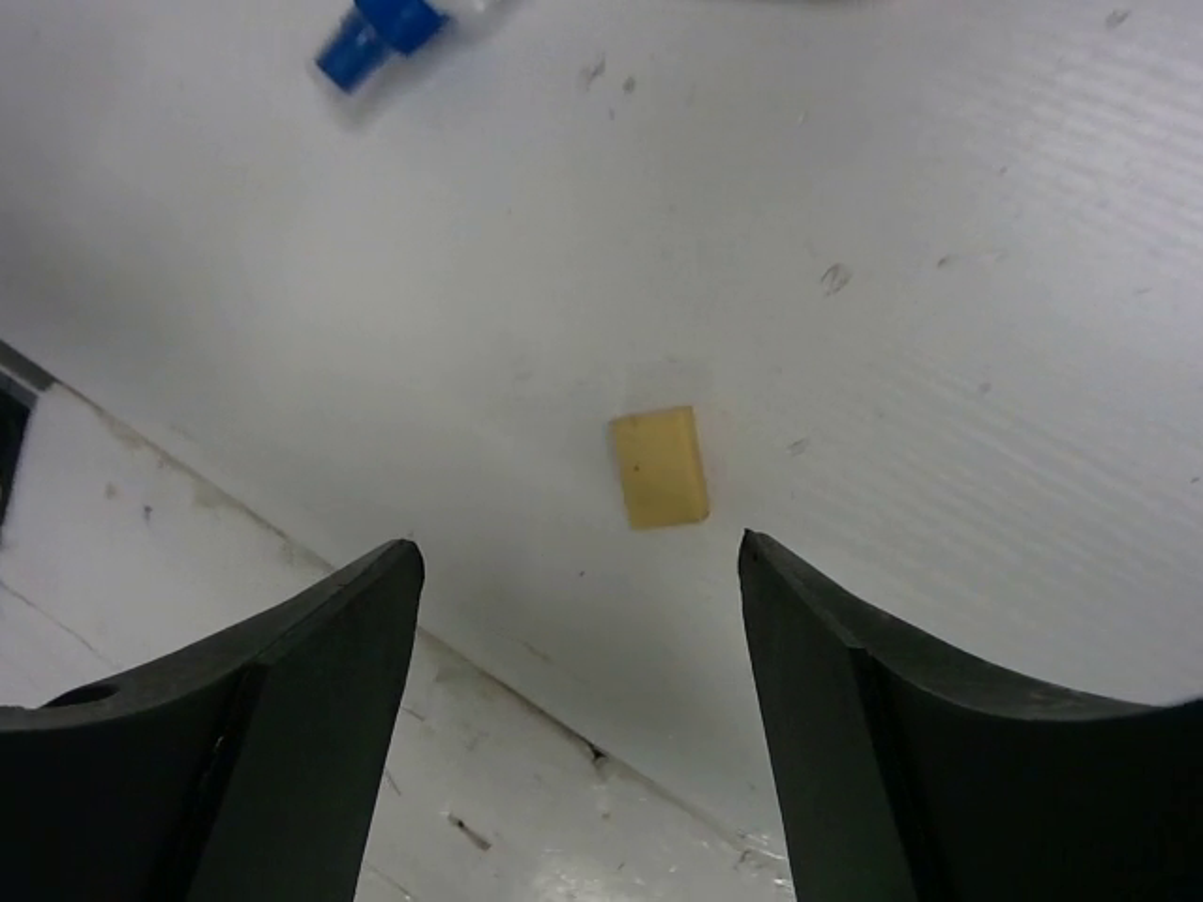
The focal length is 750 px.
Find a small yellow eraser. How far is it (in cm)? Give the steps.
Location: (658, 450)
Endpoints: (651, 411), (670, 524)
Span in pixels = √((670 - 651)² + (524 - 411)²) = 115 px
Actual span ≈ 3.2 cm
Depth = focal length · actual span / span in pixels = 750 · 3.2 / 115 = 20.9 cm
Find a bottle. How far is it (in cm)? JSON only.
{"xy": [378, 29], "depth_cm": 20.1}
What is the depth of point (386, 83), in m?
0.228
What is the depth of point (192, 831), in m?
0.067
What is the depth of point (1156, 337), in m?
0.175
